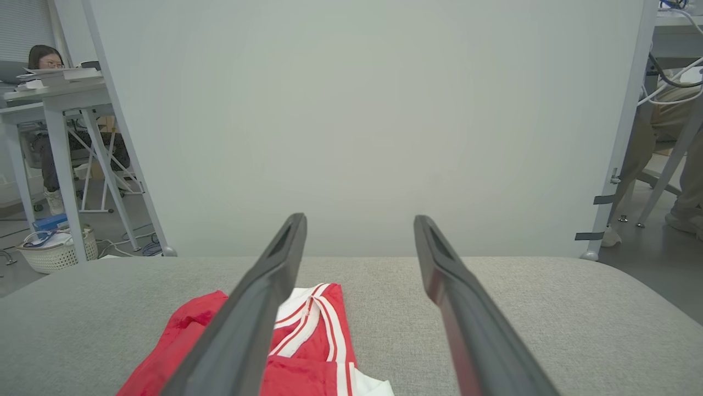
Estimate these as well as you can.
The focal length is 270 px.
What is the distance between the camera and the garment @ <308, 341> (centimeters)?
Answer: ~28.1 cm.
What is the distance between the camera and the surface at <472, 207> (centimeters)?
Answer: ~64.2 cm.
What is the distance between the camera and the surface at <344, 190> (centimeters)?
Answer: ~67.5 cm.
